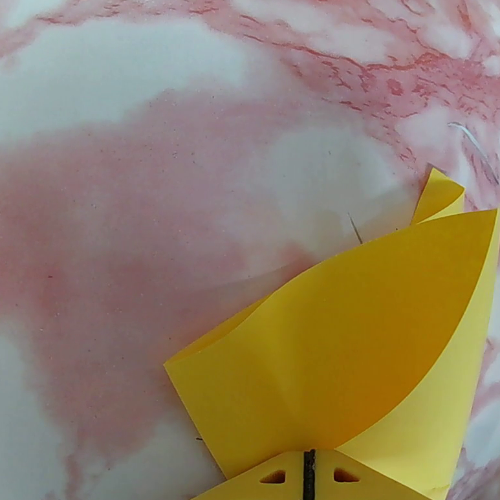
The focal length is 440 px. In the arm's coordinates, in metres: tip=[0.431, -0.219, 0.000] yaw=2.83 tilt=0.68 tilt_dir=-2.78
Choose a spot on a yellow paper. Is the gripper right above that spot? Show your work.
Yellow paper: pixel (359, 358)
Where the gripper would land: (282, 454)
Gap right in the image ≈ 0.008 m
Gap up in the image ≈ 0.026 m
Image right, in the arm's axes = (cos(yaw), sin(yaw)) = (cos(2.83), sin(2.83)) = (-0.952, 0.307)
Image up, in the arm's axes = (-sin(yaw), cos(yaw)) = (-0.307, -0.952)
Move = gap right · image right + gap up · image up = 0.008 · (-0.952, 0.307) + 0.026 · (-0.307, -0.952) = (-0.016, -0.022) m
Goal = tip + move = (0.431, -0.219) + (-0.016, -0.022) = (0.415, -0.241) m
Length of the move = √((-0.016)² + (-0.022)²) = 0.027 m
Lined up (within 0.02 m)? 0.027 ≥ 0.02, so no
